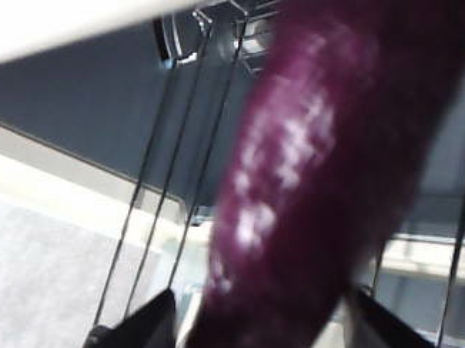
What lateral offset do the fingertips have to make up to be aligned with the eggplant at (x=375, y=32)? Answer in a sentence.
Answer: In the left-right direction, the eggplant at (x=375, y=32) is displaced from the claw by 1.5 cm to the right.
